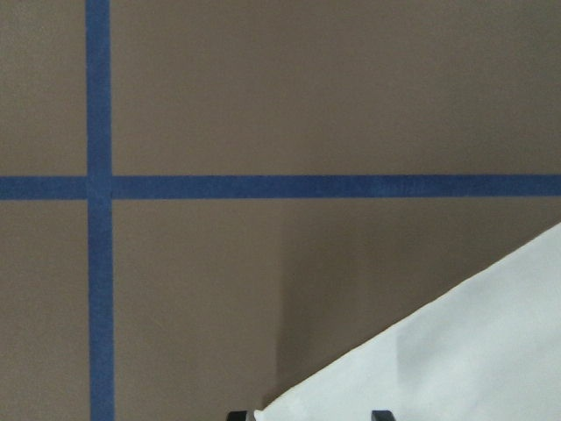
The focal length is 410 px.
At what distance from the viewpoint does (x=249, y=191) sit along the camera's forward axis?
17.5cm

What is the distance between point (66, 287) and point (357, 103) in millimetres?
146

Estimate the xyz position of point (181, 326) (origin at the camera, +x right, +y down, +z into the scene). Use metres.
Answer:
(-0.042, 0.049, 0.174)

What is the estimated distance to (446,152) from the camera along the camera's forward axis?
18.0 cm

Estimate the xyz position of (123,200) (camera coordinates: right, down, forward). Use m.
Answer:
(-0.067, -0.005, 0.172)

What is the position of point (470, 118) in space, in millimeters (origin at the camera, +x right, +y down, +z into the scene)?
(84, -42, 181)

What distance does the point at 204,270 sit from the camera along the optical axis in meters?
0.17

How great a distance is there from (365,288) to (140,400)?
0.11 metres

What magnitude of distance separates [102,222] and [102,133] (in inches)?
1.47

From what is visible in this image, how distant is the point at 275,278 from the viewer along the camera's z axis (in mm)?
176

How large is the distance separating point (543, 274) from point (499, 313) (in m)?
0.03

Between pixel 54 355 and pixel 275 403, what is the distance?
95mm

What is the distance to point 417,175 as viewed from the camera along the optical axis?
0.589 ft

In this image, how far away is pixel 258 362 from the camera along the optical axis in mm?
176

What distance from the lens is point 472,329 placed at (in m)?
0.18

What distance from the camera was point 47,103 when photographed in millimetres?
170

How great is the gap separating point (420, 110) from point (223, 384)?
0.480 feet

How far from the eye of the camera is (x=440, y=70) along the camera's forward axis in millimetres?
180
